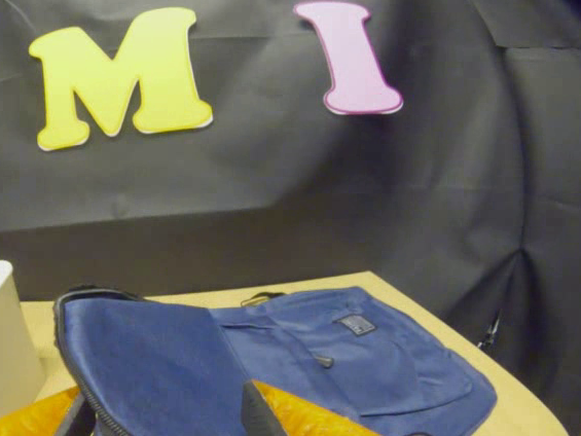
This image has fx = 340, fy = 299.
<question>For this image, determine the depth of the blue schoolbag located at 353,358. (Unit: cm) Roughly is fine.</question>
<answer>30 cm</answer>
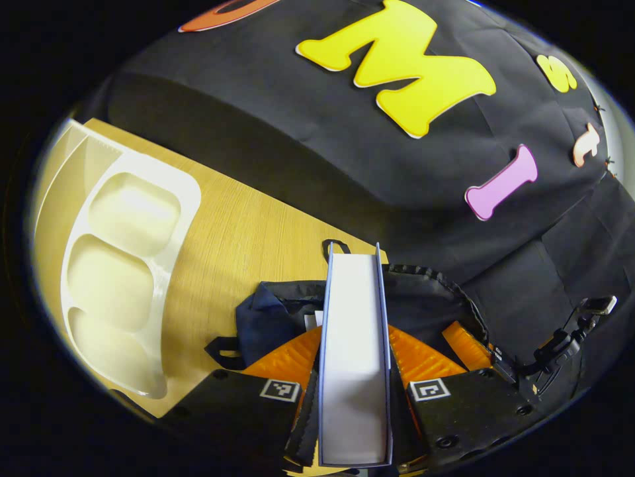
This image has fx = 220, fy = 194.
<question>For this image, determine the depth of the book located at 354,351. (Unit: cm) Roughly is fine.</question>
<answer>10 cm</answer>
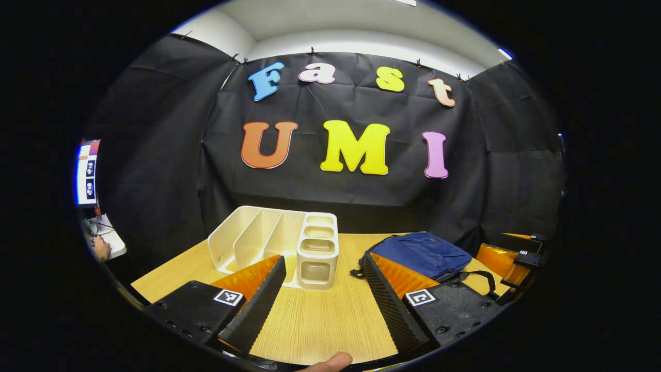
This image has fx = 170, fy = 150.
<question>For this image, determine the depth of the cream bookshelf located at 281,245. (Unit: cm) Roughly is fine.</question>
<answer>53 cm</answer>
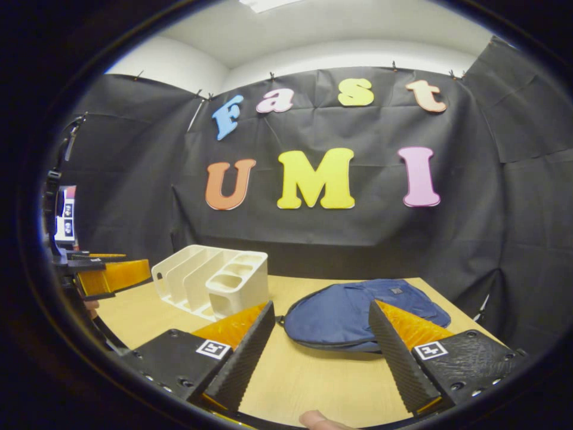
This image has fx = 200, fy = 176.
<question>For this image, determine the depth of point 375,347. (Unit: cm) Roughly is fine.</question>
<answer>26 cm</answer>
